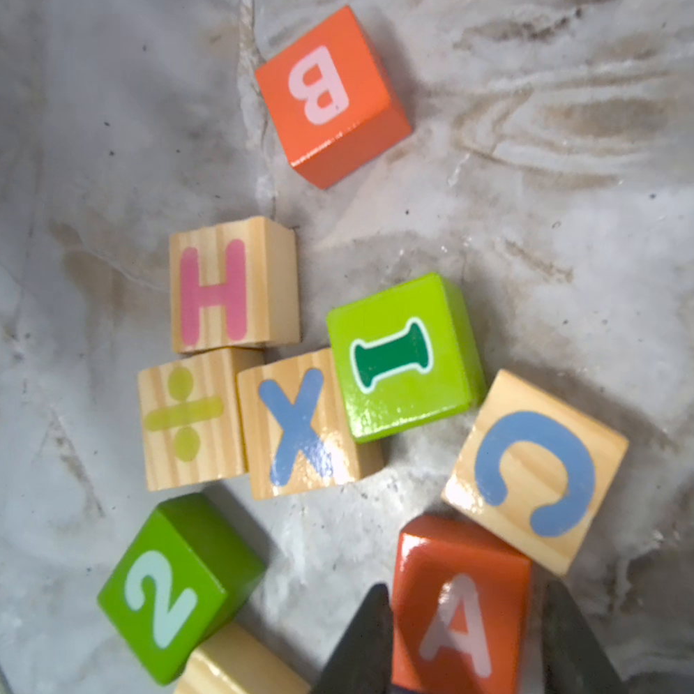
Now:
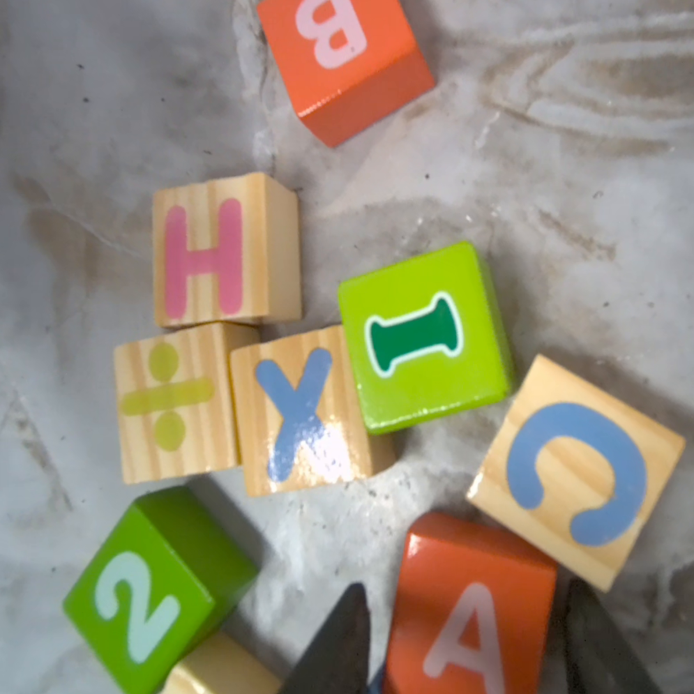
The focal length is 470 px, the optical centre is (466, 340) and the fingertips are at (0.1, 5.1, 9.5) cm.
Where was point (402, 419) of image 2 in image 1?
[383, 428]
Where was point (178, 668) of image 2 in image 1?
[197, 652]
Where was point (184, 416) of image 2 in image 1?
[199, 430]
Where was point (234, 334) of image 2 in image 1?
[240, 357]
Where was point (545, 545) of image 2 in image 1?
[510, 538]
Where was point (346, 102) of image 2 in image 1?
[332, 153]
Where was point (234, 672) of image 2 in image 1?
[246, 657]
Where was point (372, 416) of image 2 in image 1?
[357, 427]
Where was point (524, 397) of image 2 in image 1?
[489, 407]
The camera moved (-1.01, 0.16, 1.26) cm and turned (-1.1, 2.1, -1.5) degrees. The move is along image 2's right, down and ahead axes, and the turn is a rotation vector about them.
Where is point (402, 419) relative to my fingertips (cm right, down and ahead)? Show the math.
Same point in image 1: (383, 428)
Lens distortion: small
Corrected for the turn = (383, 428) rotated by (1.1, -2.1, 1.5) degrees = (363, 417)
Disparity in x = 363 - 402 = -39 px
Pixels from centre = 363 - 466 = -103 px
Depth = (focal length * move right - pixels from centre * move ahead) / disparity = (470 * (-1.01) - (-103) * 1.26) / (-39) = (-474.7 - (-129.78)) / (-39) = -344.92 / (-39) = 8.8 cm
Right of the camera = (x - centre x) * depth / focal length = (402 - 466) * 8.8 / 470 = -1.2 cm
Down from the camera = (y - centre y) * depth / focal length = (419 - 340) * 8.8 / 470 = 1.5 cm
From the fingertips = (right, down, depth) - fingertips = (-1.2, 1.5, 8.8) - (0.1, 5.1, 9.5) = (-1.3, -3.6, -0.7) cm
Is that point where the fingertips would close? no
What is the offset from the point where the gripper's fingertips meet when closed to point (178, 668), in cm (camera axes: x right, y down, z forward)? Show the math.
Same point in image 1: (197, 652)
Lens distortion: small
Corrected for the turn = (197, 652) rotated by (1.1, -2.1, 1.5) degrees = (169, 638)
Disparity in y = 638 - 668 = -30 px
Pixels from centre = 638 - 340 = 298 px
Depth = (focal length * move down - pixels from centre * move ahead) / disparity = (470 * 0.16 - 298 * 1.26) / (-30) = (75.2 - 375.48) / (-30) = -300.28 / (-30) = 10.0 cm
Right of the camera ~ -6.1 cm
Down from the camera ~ 6.5 cm
From the fingertips = (right, down, depth) - fingertips = (-6.1, 6.5, 10.0) - (0.1, 5.1, 9.5) = (-6.2, 1.4, 0.5) cm
Is that point where the fingertips would close? no
